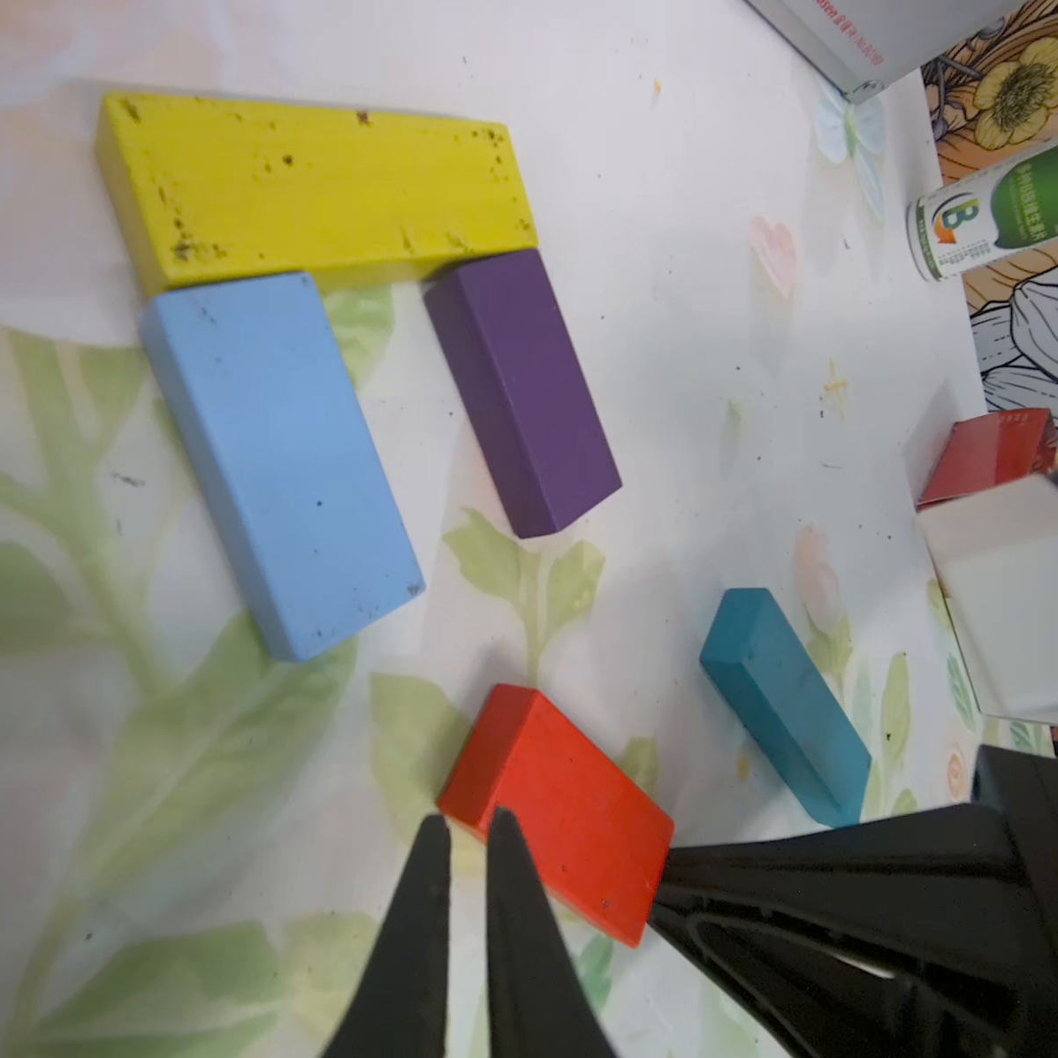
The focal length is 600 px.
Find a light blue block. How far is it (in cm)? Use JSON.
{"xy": [242, 347], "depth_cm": 10.2}
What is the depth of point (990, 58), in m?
0.45
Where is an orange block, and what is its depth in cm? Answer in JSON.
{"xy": [531, 767], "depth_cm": 13.1}
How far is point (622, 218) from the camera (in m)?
0.20
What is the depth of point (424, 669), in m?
0.13
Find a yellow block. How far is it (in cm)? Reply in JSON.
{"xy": [248, 189], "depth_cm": 10.6}
